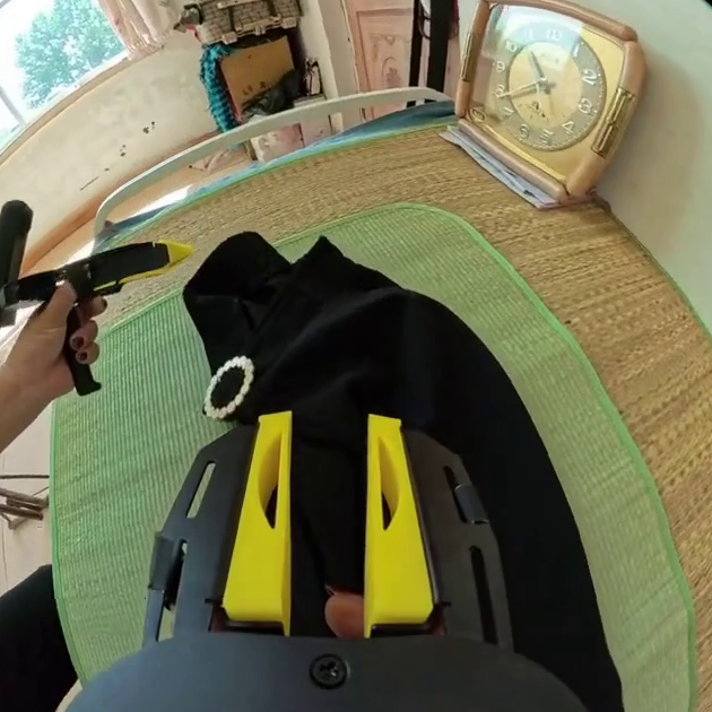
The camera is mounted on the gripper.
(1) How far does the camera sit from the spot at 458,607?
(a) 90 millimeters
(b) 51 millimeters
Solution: (b)
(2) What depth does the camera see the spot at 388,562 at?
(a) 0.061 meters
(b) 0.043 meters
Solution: (a)
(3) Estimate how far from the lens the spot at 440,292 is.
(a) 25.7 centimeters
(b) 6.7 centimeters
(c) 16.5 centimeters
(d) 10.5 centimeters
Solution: (a)
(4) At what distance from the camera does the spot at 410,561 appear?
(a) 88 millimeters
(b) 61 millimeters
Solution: (b)
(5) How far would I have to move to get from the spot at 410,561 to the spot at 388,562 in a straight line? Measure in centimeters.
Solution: 0.5 centimeters
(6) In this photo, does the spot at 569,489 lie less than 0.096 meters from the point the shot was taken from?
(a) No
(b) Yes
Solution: (a)
